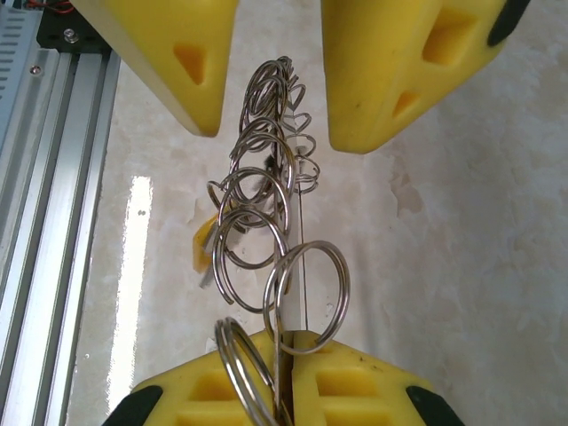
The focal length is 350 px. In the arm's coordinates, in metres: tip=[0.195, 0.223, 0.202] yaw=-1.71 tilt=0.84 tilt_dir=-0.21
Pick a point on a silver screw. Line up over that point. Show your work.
Silver screw: at (69, 35)
Where the gripper would land: (265, 356)
Offset right in the picture: about -0.200 m
Offset up in the picture: about 0.293 m
Picture right, in the arm's axes = (cos(yaw), sin(yaw)) = (cos(-1.71), sin(-1.71)) = (-0.139, -0.990)
Picture up, in the arm's axes = (-sin(yaw), cos(yaw)) = (0.990, -0.139)
Move = offset right * picture right + offset up * picture up = -0.200 * (-0.139, -0.990) + 0.293 * (0.990, -0.139) = (0.318, 0.157) m
Goal = tip + move = (0.195, 0.223) + (0.318, 0.157) = (0.513, 0.380) m
Length of the move = sqrt(0.318^2 + 0.157^2) = 0.355 m
Lined up to begin with (within 0.02 m)? 0.355 >= 0.02, so no
